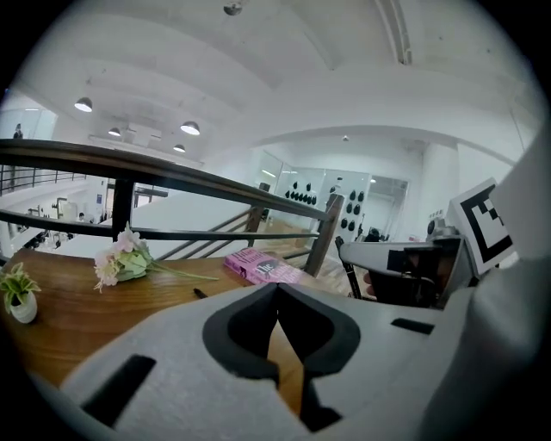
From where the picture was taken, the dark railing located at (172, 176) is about 1 ft away.
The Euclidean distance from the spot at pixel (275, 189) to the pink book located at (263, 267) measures 13 ft.
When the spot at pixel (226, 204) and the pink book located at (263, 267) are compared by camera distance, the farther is the spot at pixel (226, 204).
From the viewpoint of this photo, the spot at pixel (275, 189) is 14 ft away.
